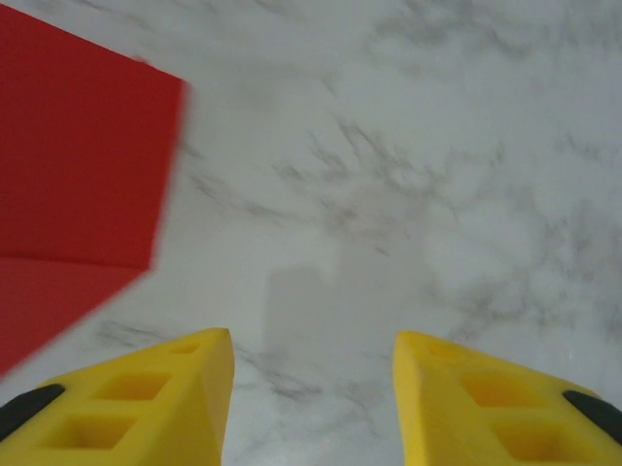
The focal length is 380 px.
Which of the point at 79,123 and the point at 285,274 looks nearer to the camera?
the point at 79,123

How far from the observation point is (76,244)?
181 millimetres

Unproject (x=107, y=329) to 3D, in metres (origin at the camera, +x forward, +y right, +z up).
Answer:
(0.185, -0.099, -0.048)

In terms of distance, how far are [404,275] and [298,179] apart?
0.097m

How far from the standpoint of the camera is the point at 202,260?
0.205 meters

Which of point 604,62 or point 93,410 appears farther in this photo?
point 604,62

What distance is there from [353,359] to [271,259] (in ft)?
0.268

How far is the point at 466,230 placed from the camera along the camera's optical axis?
281mm

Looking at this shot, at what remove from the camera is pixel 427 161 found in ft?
0.892

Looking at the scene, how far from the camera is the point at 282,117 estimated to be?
23.0 cm

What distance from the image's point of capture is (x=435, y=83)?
0.923 feet

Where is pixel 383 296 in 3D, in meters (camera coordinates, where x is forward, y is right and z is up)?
(0.248, 0.048, -0.043)

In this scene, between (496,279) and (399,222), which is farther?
(496,279)

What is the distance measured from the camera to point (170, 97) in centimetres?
20.3

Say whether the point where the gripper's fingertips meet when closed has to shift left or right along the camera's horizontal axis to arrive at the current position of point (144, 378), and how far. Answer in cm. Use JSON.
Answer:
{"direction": "left", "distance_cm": 3.2}

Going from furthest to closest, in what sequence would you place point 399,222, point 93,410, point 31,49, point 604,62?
point 604,62 → point 399,222 → point 31,49 → point 93,410

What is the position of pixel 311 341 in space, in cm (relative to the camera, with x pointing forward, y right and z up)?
(22.6, 0.1, -6.5)

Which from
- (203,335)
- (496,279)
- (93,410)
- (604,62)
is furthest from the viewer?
(604,62)

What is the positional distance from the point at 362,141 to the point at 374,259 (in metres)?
0.078

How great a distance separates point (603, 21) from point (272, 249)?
41.2 centimetres

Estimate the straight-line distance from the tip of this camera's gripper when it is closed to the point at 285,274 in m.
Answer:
0.129

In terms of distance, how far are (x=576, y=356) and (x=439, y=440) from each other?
0.338 meters

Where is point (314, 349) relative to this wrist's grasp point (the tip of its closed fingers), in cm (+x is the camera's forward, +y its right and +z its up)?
(13.1, 0.2, -4.0)

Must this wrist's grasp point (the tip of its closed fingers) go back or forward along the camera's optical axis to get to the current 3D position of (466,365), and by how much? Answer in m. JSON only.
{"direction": "back", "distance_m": 0.024}

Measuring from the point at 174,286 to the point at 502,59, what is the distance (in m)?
0.310

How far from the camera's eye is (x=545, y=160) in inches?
12.76

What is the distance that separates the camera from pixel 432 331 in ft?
0.859
